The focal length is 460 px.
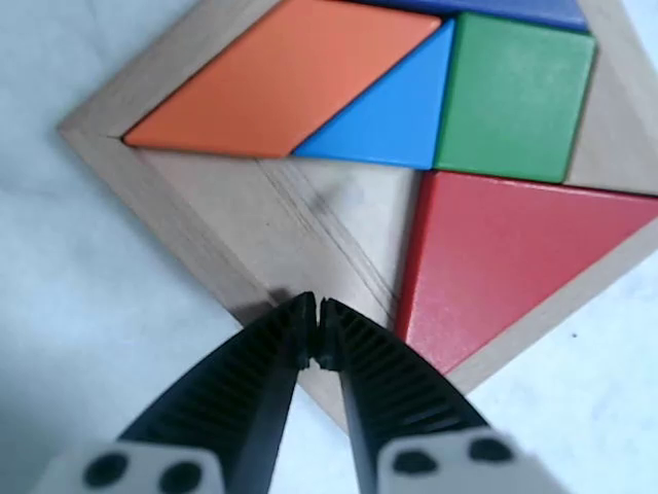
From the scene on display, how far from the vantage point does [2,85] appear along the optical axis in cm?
10.4

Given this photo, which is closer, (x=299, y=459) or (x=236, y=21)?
(x=236, y=21)

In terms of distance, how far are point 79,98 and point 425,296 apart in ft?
0.330

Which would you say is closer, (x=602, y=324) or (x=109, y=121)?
(x=109, y=121)

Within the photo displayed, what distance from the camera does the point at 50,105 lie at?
107 millimetres

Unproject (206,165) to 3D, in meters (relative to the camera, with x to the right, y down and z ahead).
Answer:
(-0.033, -0.021, 0.116)

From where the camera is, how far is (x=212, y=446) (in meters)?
0.076

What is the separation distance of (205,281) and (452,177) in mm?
71

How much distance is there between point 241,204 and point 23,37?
60mm

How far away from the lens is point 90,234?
11.5 cm

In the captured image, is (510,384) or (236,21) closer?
(236,21)

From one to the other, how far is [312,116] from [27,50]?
6.5 centimetres

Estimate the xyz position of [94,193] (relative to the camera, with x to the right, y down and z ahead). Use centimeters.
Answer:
(-5.9, -1.3, 11.3)

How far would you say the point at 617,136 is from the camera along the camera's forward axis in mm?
131

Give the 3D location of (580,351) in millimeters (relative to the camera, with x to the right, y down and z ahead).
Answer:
(77, 33, 149)

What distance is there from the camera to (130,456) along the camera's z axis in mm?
70

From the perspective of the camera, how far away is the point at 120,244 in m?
0.117

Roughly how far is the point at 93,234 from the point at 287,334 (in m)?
0.055

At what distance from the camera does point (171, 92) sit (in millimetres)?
109

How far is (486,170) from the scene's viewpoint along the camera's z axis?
12.5 cm

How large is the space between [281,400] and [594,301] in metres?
0.104
